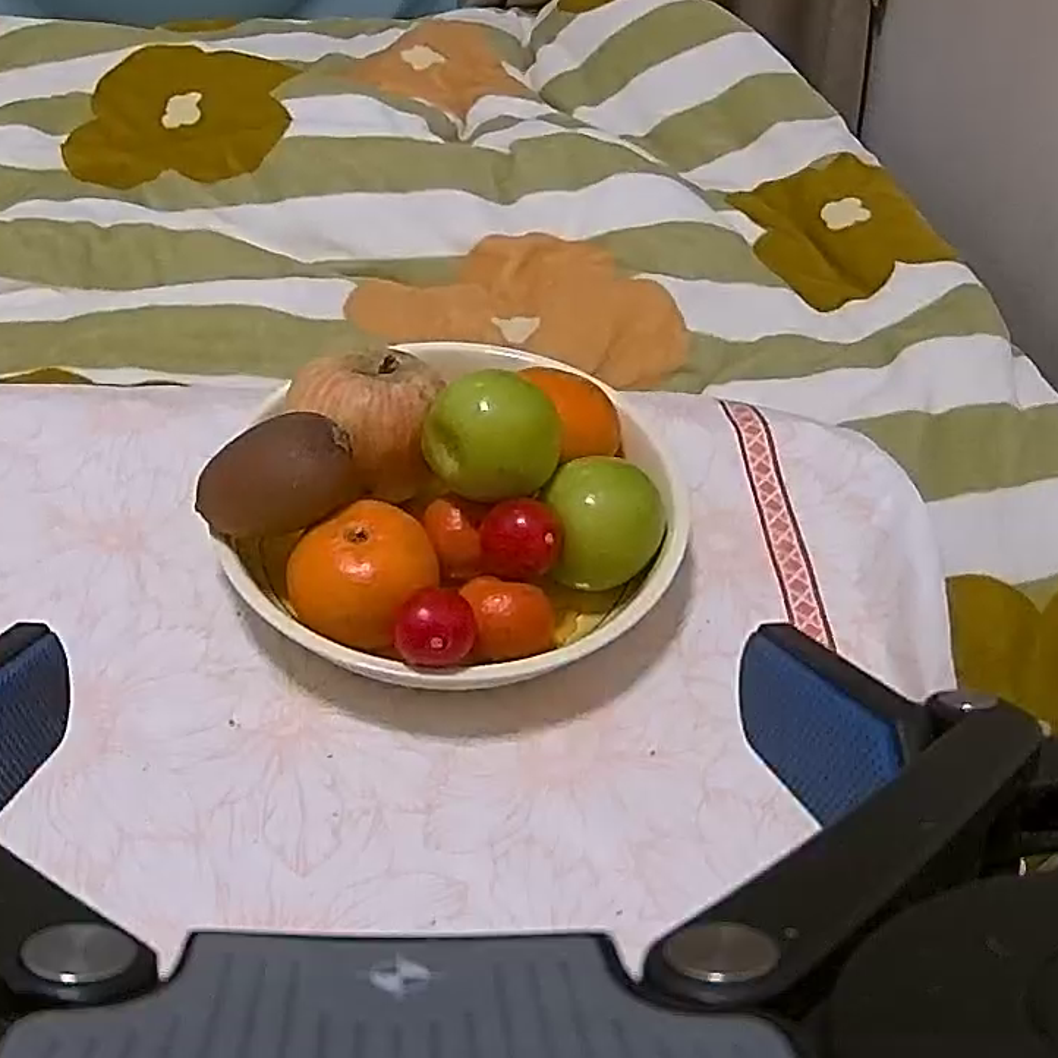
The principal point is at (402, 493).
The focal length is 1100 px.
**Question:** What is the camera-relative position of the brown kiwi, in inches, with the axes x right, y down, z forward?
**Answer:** -1.6, 1.3, 16.0

